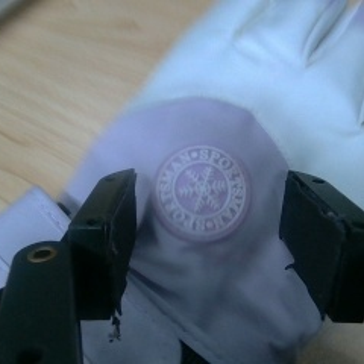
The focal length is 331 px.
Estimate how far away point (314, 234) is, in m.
0.080
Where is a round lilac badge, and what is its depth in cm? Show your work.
Pixel: (202, 191)
Endpoints: (155, 193), (249, 193)
Span in the image = 249 − 155 = 94 px
True span ≈ 2.8 cm
Depth = focal length × true span ÷ span in the image = 331 × 2.8 ÷ 94 = 9.9 cm
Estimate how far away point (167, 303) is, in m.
0.092
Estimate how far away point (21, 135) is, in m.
0.167
